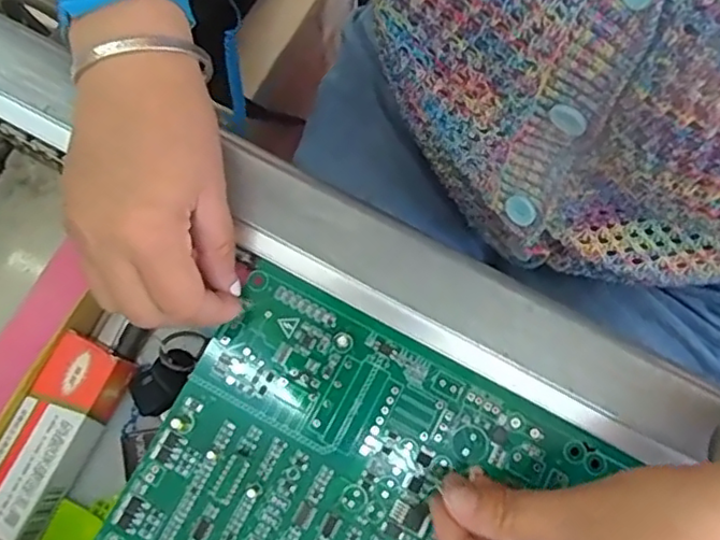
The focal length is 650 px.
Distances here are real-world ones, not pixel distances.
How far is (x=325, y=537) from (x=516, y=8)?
0.776ft

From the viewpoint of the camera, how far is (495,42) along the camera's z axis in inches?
10.55

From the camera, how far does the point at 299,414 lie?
30.4 cm

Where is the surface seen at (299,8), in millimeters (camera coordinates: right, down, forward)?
(-55, -239, 587)

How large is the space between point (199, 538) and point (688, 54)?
0.904 feet

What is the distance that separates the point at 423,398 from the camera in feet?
1.006

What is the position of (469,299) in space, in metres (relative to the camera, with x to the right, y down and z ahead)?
(0.052, 0.014, 0.307)

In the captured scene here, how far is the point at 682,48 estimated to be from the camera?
0.712 ft

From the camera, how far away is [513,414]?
30.5 centimetres

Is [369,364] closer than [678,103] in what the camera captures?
No

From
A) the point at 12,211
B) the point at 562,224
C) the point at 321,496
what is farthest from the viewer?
the point at 12,211

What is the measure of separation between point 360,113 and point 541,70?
0.719 feet

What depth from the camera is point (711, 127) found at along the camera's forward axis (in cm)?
23.2

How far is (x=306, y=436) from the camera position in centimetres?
30.2

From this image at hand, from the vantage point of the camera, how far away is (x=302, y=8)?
58.8 cm

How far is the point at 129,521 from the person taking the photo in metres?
0.293

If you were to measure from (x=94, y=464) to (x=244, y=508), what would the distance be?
123 mm

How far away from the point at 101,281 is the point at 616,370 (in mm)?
230

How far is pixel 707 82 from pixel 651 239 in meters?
0.151

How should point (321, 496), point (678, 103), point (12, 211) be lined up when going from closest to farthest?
1. point (678, 103)
2. point (321, 496)
3. point (12, 211)

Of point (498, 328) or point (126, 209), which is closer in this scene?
point (126, 209)

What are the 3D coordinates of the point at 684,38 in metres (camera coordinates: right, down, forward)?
(0.109, -0.078, 0.215)

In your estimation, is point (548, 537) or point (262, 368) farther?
point (262, 368)
